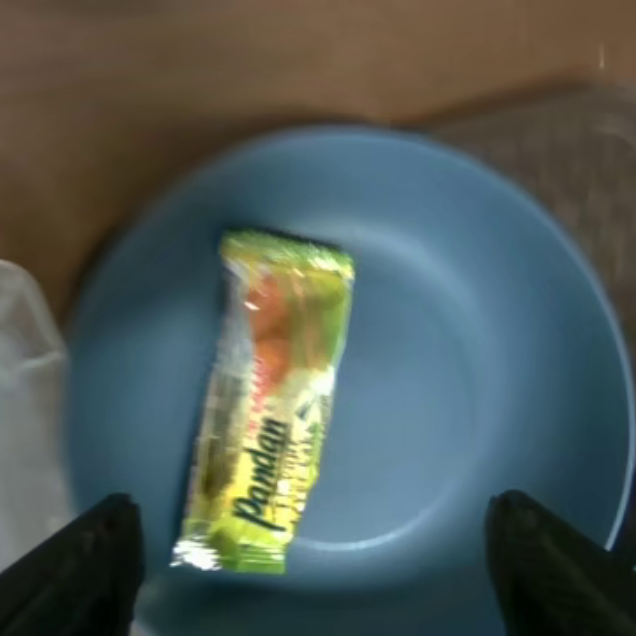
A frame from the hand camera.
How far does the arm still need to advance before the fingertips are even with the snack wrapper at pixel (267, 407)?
Along the gripper's pointing direction, the snack wrapper at pixel (267, 407) lies ahead of the fingertips by 0.111 m.
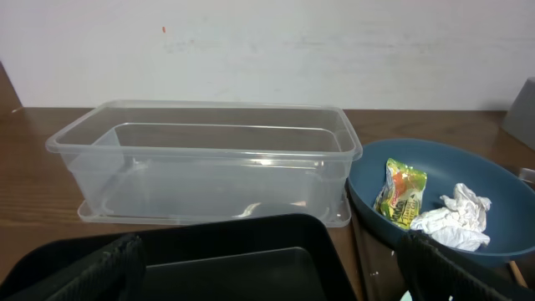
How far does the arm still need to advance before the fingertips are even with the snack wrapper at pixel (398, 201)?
Along the gripper's pointing direction, the snack wrapper at pixel (398, 201) lies ahead of the fingertips by 0.195 m.
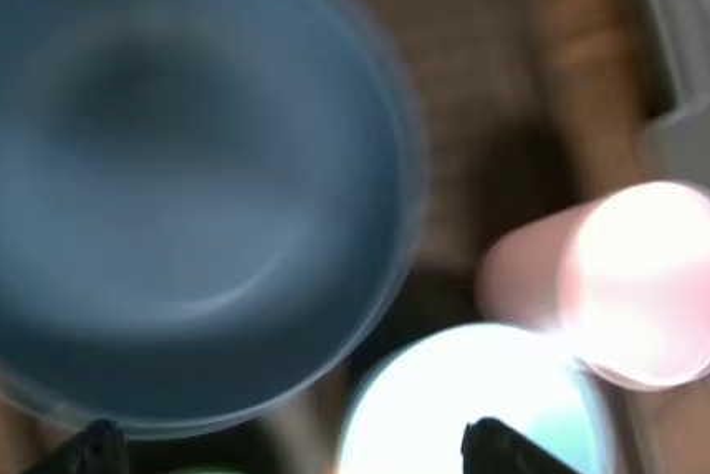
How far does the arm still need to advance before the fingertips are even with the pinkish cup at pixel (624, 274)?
Along the gripper's pointing direction, the pinkish cup at pixel (624, 274) lies ahead of the fingertips by 0.132 m.
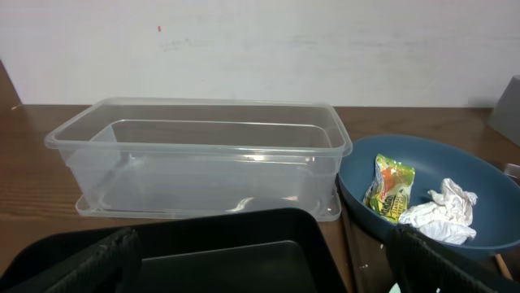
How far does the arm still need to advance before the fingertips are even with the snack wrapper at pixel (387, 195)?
Along the gripper's pointing direction, the snack wrapper at pixel (387, 195) lies ahead of the fingertips by 0.195 m.
